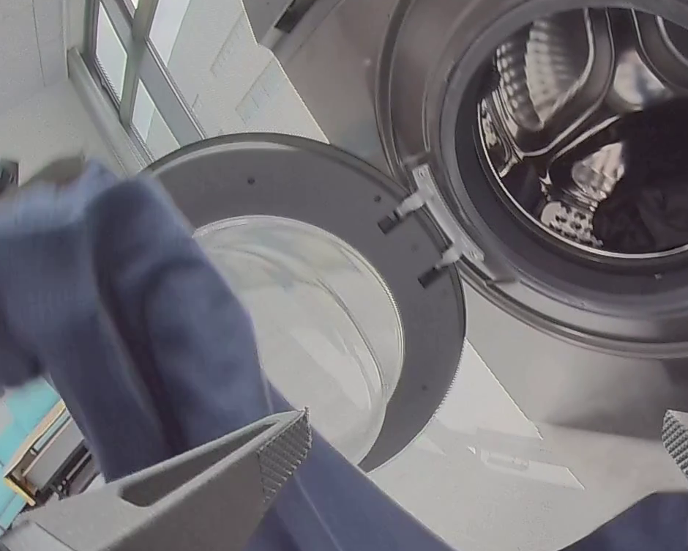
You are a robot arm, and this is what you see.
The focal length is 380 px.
The camera sees the spot at pixel 268,31 at a depth of 39.3 centimetres.
The camera sees the spot at pixel 586,415 at a depth of 49.7 centimetres.
The camera sees the spot at pixel 627,315 at a depth of 32.0 centimetres.
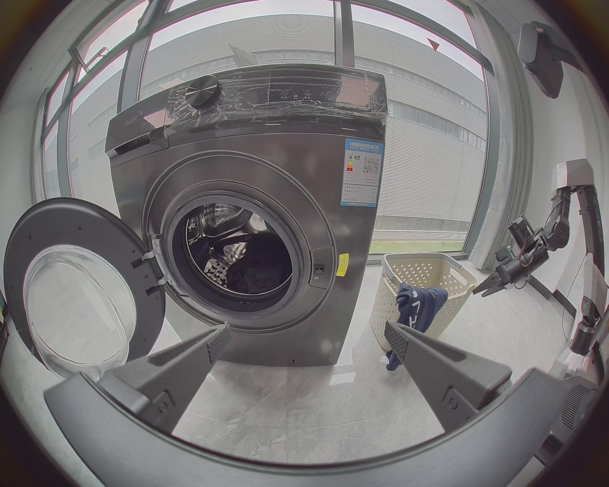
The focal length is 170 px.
The camera sees the spot at pixel 276,165 at a depth of 24.5 centimetres.
The camera sees the drum seen at 254,272 at a depth of 48.4 centimetres.
The camera sees the spot at pixel 334,192 at a depth of 26.5 centimetres.
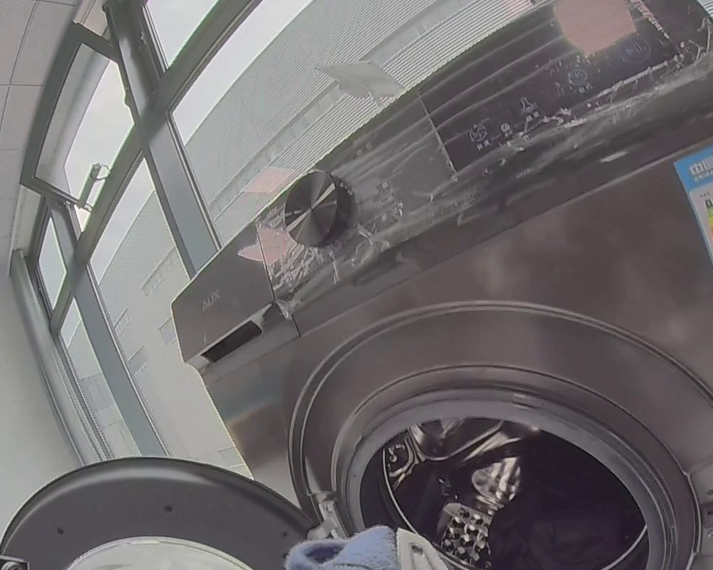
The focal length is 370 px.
The camera sees the spot at pixel 557,508 at a depth of 37.7 centimetres.
The camera sees the spot at pixel 552,85 at a depth of 18.6 centimetres.
The camera sees the spot at pixel 359,217 at a depth of 27.0 centimetres.
